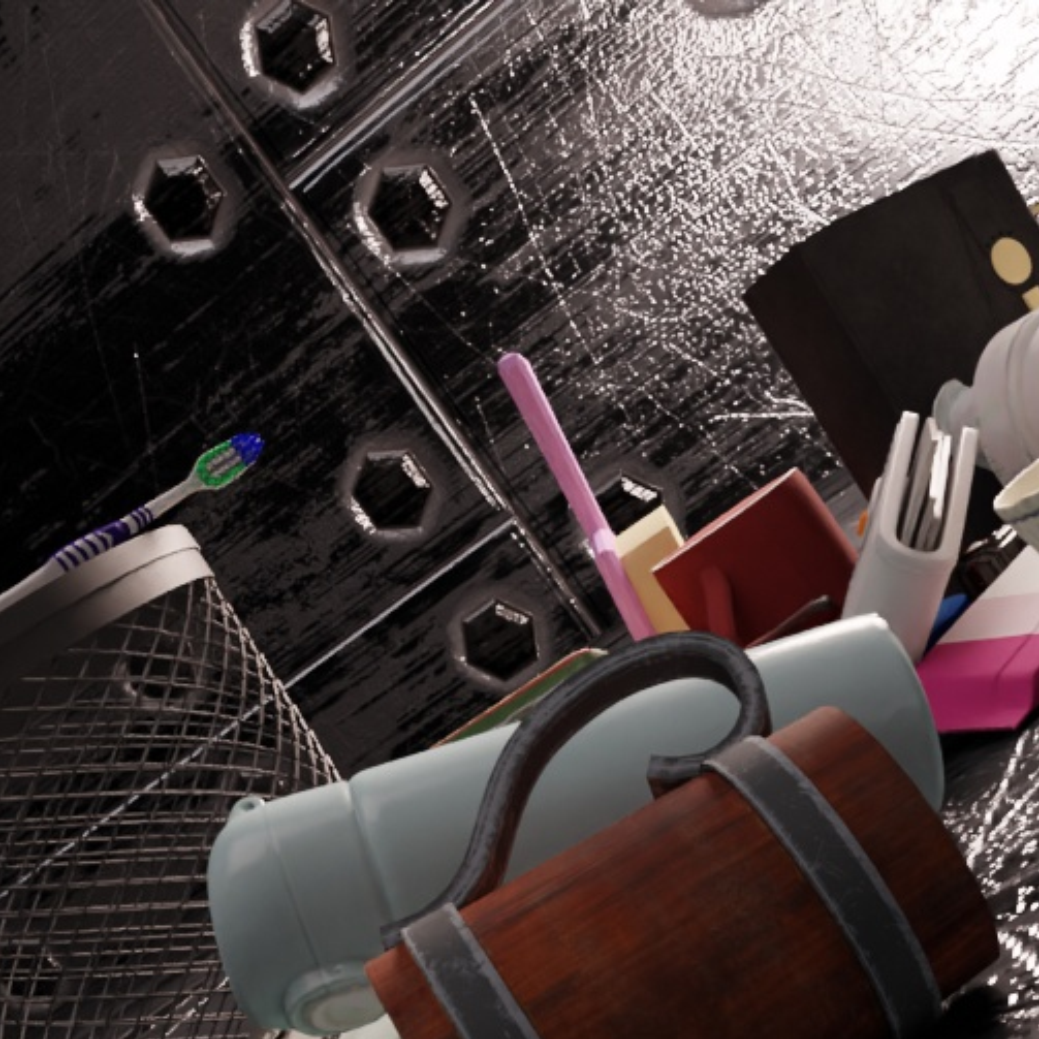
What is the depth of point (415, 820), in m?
0.510
